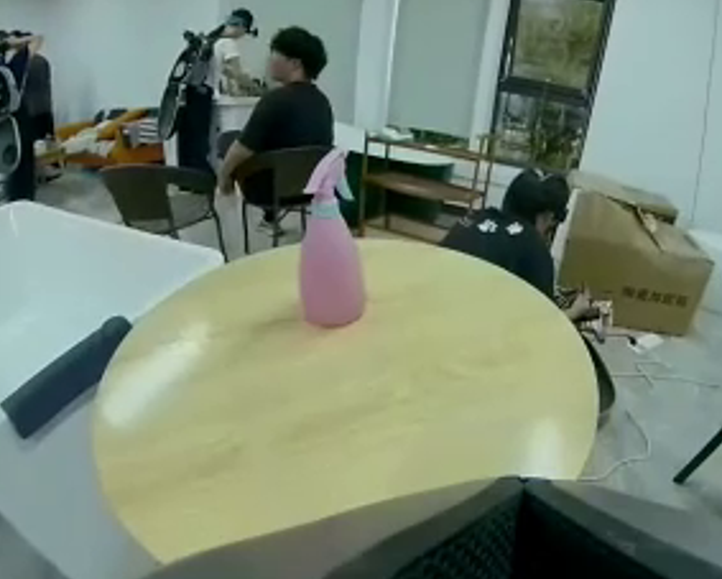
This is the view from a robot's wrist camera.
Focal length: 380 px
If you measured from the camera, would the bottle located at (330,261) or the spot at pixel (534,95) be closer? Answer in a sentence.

That would be the bottle located at (330,261).

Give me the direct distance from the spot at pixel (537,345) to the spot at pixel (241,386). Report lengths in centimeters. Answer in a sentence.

It comes to 33.5 cm.

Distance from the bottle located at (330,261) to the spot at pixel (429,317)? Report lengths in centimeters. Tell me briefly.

Close to 14.6 cm.

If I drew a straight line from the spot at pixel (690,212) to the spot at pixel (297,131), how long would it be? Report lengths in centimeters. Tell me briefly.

Just about 260.7 cm.

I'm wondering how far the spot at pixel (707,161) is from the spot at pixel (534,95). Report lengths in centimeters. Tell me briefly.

138.0 cm or so.

